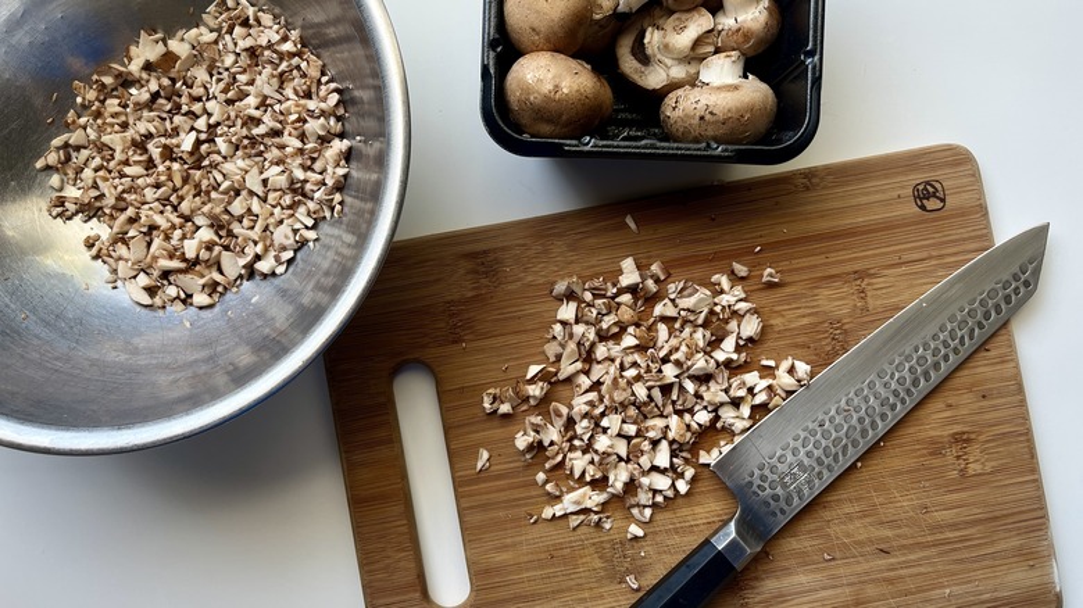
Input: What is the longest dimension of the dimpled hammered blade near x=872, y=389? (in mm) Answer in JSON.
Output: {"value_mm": 212}
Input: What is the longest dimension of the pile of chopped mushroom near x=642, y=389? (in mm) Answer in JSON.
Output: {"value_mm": 167}
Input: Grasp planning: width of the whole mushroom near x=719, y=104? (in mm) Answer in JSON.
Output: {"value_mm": 51}
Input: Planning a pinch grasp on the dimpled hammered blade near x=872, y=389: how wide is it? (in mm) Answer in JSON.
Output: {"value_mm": 39}
